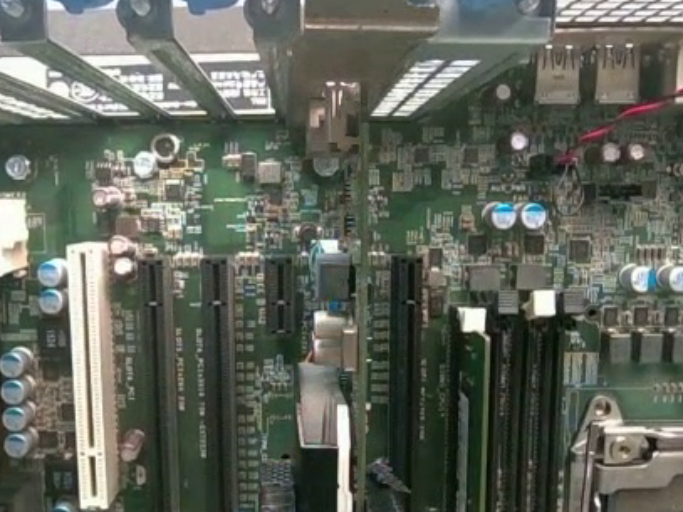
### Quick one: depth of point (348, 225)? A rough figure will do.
22 cm.

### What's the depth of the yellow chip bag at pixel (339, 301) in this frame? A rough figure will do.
No yellow chip bag in this image.

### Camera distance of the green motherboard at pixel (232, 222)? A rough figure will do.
22 cm.

